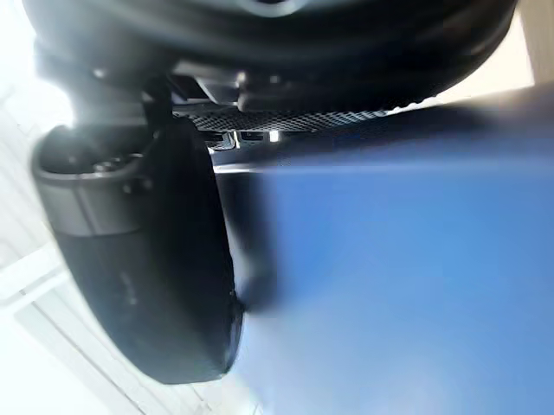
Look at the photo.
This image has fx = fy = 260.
1. how far the spot at pixel (481,331) from the spot at pixel (119,342)
(Unit: cm)
8.1 centimeters
2. For this image, determine the depth of the spot at pixel (409,85). (Unit: cm)
5.6 centimeters
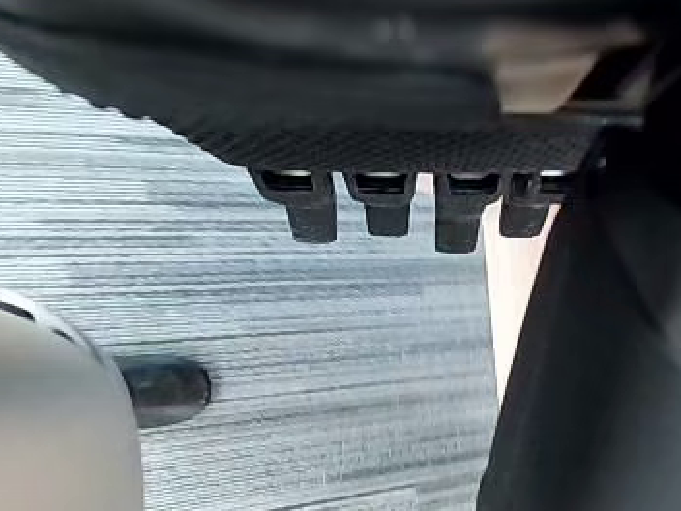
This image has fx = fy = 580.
3. how far the spot at pixel (654,72) from the spot at pixel (229,132)
(Unit: cm)
4.6 centimeters
4. For this image, determine the depth of the spot at pixel (442,467). (Unit: cm)
63.0 centimeters
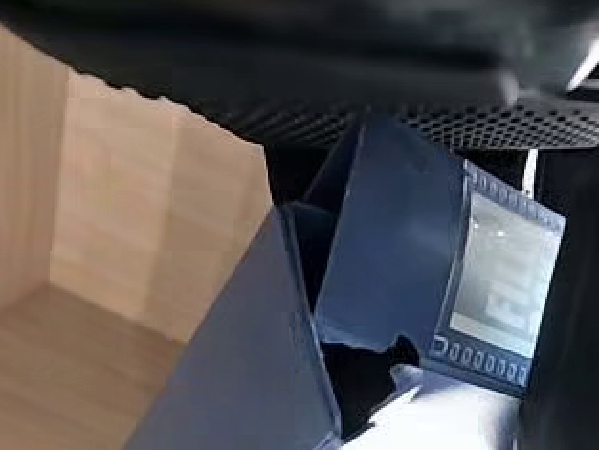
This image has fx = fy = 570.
5. how far the spot at pixel (567,94) from the spot at pixel (418,165)
(Unit: cm)
2.7 centimeters
6. For this image, determine the depth of the spot at pixel (410,255). (Unit: cm)
7.9 centimeters
